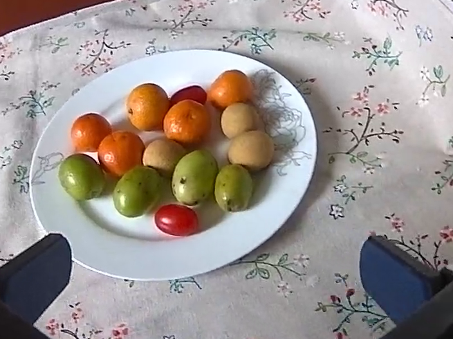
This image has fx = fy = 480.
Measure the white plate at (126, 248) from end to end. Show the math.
True span: about 20.3 cm
Endpoints: (35, 211), (312, 119)
Span in pixels = sqrt((312 - 35)^2 + (211 - 119)^2) = 292 px
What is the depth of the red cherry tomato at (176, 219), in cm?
30.1
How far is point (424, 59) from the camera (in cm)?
33.1
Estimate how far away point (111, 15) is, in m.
0.473
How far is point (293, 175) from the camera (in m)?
0.303
